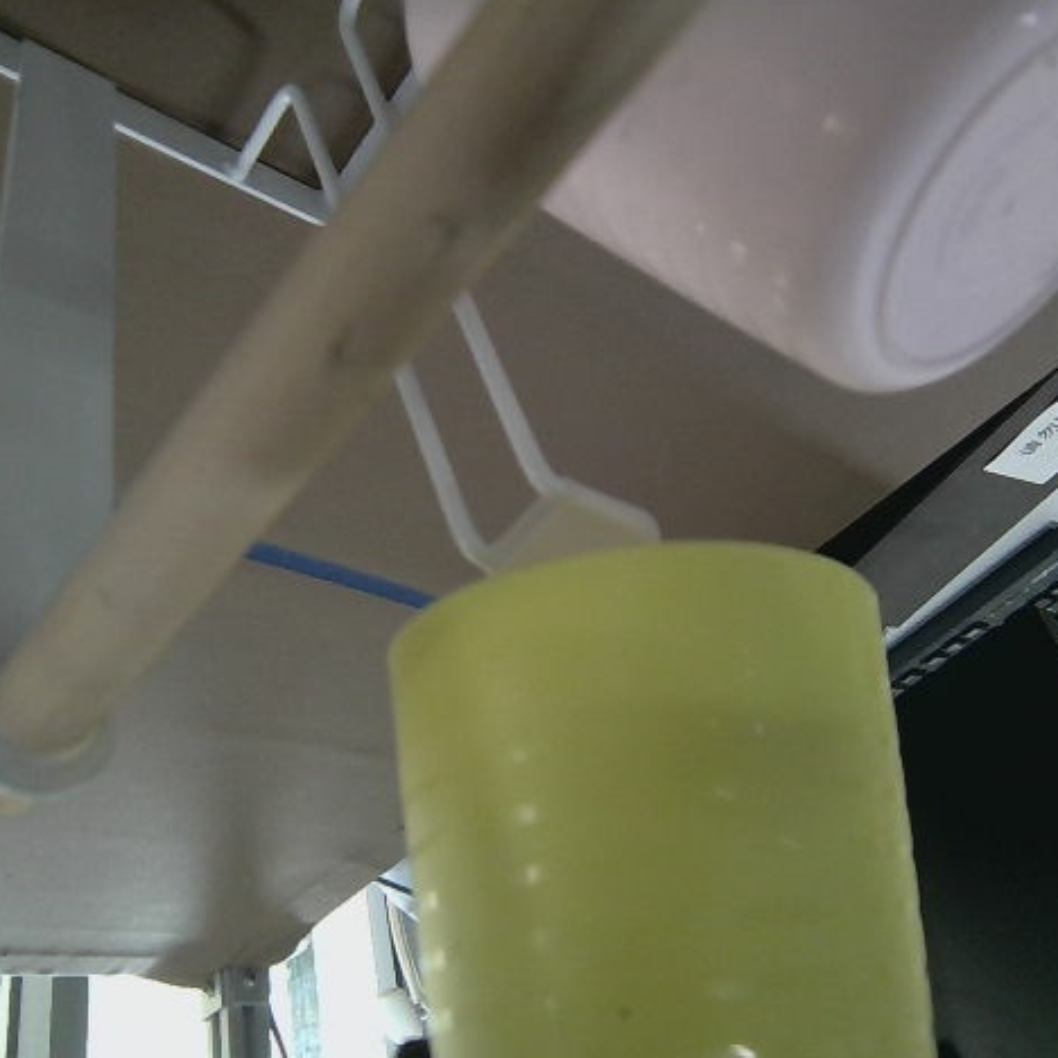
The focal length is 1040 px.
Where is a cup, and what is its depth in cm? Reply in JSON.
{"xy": [654, 765], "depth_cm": 12.2}
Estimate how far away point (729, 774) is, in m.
0.12
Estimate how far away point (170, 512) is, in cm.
10.5
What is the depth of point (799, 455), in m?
0.41
